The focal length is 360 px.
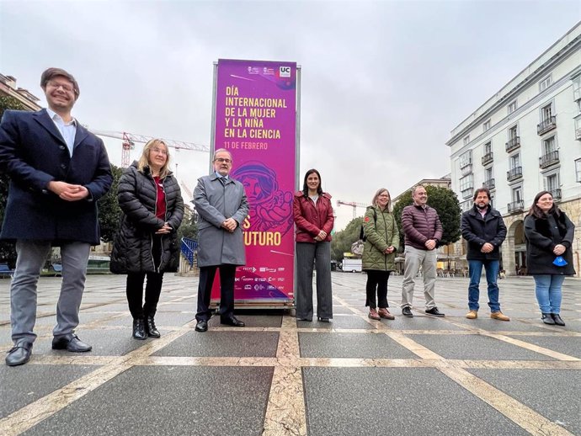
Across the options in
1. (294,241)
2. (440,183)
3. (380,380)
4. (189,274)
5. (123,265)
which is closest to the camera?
(380,380)

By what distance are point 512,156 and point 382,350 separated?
3971 cm

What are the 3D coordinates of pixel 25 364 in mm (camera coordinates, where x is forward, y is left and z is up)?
(2416, 1796, -997)

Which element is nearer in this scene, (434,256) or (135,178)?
(135,178)

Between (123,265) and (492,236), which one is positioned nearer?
(123,265)

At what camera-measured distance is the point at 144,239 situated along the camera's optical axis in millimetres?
3395

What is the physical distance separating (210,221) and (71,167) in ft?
4.74

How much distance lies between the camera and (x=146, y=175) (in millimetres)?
3598

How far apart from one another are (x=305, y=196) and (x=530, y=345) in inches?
114

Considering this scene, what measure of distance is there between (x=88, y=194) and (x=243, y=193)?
177 cm

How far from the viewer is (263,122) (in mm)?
5145

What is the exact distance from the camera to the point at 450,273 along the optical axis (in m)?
38.8

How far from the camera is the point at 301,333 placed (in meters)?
3.56

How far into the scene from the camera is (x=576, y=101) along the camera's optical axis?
27531 mm

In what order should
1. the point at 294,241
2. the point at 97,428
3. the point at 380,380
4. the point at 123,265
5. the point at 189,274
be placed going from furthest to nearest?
the point at 189,274
the point at 294,241
the point at 123,265
the point at 380,380
the point at 97,428

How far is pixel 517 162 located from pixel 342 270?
120 ft

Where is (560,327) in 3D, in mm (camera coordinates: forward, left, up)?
(4395, -3330, -1345)

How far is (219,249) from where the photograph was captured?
3891mm

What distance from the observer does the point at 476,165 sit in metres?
41.7

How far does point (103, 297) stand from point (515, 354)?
7833mm

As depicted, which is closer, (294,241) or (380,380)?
(380,380)

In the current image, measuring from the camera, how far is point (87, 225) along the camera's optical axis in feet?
9.71

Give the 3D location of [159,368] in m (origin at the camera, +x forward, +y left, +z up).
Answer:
(2.34, 0.86, -0.99)
